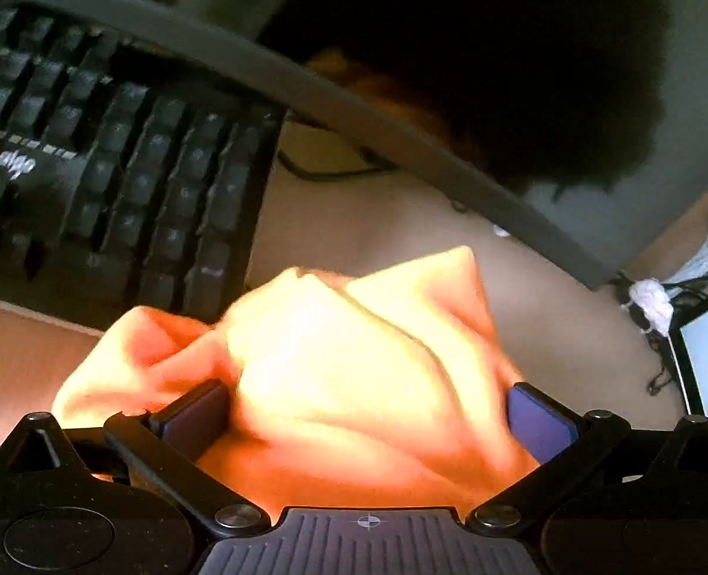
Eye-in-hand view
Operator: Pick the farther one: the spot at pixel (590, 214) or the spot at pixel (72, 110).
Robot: The spot at pixel (590, 214)
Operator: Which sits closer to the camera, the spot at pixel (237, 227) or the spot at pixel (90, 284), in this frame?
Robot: The spot at pixel (90, 284)
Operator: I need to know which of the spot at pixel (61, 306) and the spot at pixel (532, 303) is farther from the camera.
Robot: The spot at pixel (532, 303)
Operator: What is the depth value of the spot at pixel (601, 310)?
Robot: 42.9 centimeters
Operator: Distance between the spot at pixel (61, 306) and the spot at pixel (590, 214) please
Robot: 22.1 centimeters
